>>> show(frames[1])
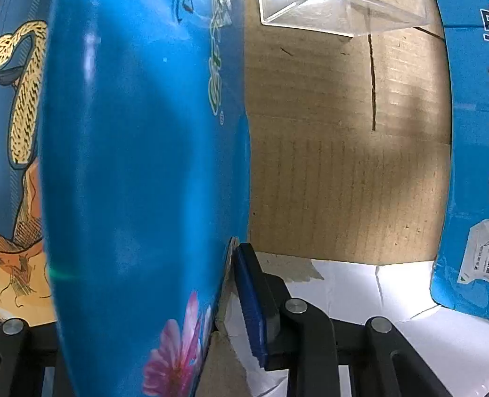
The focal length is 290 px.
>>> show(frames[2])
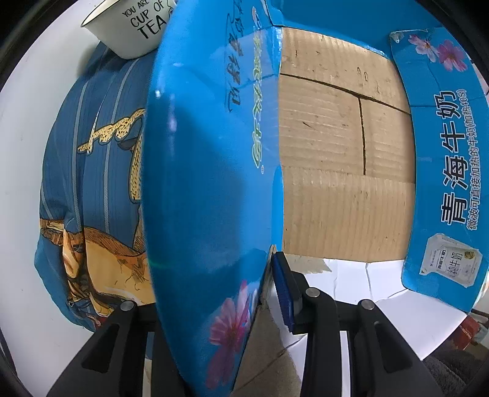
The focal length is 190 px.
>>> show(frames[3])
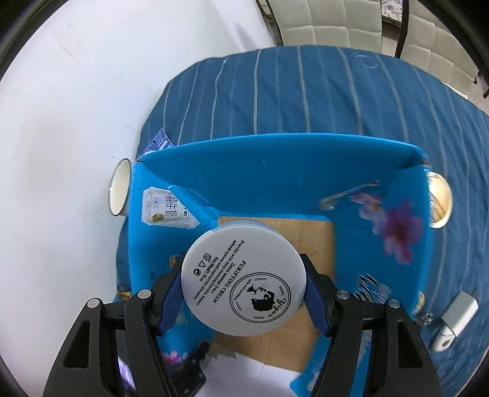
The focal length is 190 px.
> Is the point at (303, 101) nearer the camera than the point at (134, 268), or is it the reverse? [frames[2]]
point at (134, 268)
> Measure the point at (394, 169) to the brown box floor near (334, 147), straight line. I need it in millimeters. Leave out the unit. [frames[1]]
59
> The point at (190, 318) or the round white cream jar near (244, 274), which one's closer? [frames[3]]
round white cream jar near (244, 274)
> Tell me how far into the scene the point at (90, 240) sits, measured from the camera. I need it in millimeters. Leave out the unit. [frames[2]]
197
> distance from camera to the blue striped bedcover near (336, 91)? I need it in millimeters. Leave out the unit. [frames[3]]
188
